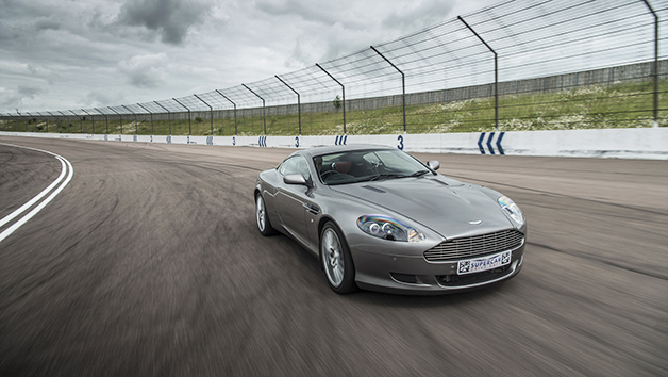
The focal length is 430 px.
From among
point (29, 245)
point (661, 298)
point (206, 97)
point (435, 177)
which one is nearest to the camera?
point (661, 298)

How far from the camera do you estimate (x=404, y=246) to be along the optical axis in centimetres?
301

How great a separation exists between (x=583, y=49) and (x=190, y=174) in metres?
12.3

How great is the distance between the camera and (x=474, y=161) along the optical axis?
13719mm

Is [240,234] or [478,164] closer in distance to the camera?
[240,234]

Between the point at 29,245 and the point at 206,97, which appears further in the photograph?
the point at 206,97

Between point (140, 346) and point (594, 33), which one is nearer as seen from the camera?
point (140, 346)

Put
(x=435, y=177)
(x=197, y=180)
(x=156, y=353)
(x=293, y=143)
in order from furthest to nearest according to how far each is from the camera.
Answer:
1. (x=293, y=143)
2. (x=197, y=180)
3. (x=435, y=177)
4. (x=156, y=353)

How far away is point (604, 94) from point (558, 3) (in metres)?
22.6

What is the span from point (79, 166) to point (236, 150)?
904 centimetres

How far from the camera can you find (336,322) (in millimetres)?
2900

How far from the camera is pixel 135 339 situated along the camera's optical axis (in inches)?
108

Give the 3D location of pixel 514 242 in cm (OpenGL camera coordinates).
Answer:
(137, -41, -325)

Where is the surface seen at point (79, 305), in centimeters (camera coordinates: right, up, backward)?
(-199, -91, -336)

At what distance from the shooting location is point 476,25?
46.9 ft

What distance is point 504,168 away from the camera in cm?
1129

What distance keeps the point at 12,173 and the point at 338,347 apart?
17.1 meters

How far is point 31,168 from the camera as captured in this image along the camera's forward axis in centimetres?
1700

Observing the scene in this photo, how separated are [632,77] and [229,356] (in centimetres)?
1842

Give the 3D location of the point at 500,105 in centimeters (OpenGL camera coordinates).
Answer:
(632, 313, -1630)

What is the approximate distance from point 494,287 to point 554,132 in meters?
12.2

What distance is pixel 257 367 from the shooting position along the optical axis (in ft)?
7.71

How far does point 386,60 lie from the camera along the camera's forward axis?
17828 mm
